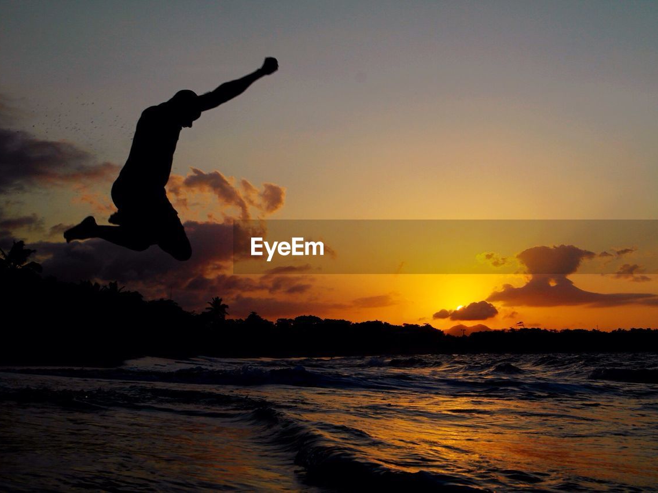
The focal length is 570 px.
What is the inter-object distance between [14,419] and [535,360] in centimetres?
3847

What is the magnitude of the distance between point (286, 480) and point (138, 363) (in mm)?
24575

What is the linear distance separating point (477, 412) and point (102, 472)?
804cm

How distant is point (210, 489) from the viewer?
193 inches

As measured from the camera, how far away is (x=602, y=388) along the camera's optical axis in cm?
1734

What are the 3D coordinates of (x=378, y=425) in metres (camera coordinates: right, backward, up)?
(0.77, -8.77, -2.78)

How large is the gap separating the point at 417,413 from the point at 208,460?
5623mm

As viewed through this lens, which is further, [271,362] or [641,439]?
[271,362]

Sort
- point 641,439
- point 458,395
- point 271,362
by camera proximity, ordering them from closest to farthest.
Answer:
point 641,439
point 458,395
point 271,362

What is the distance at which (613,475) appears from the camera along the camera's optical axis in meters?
5.90

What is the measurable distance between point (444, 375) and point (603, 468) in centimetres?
1757

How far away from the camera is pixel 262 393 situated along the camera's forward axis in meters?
13.8

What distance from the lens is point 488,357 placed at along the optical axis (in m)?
79.2

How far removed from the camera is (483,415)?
10.8 meters

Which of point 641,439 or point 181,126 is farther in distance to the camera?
point 641,439

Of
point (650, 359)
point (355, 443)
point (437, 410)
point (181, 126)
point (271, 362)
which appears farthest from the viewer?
point (650, 359)

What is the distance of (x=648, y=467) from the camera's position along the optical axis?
6.38 meters

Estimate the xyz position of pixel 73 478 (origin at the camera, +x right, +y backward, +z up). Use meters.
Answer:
(-2.14, -4.80, -1.95)

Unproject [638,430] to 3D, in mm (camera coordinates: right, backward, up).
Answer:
(5011, -9053, -2996)

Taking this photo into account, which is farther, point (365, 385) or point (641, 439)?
point (365, 385)

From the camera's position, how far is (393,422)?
9.23 metres

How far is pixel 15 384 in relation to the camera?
39.8 ft

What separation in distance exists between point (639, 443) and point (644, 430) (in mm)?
1431
